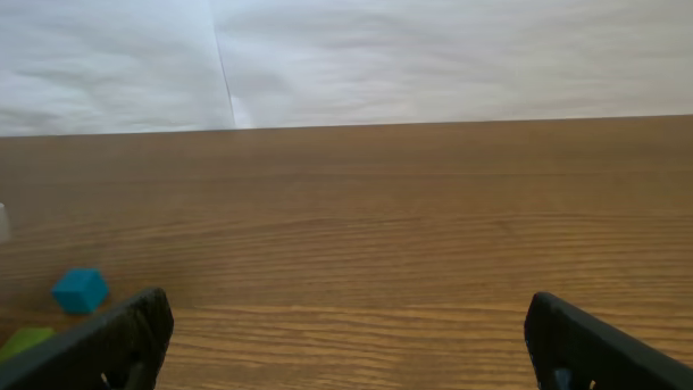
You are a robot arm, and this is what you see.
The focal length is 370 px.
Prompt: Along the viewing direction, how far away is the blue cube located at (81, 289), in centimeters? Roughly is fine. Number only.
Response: 31

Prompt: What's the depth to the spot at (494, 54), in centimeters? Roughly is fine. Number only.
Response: 55

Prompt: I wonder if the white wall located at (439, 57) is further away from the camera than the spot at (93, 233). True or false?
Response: true

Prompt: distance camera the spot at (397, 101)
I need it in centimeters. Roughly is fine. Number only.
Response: 60

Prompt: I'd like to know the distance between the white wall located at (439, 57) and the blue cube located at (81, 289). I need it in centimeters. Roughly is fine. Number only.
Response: 52

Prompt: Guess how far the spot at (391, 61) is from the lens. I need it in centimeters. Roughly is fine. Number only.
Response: 57

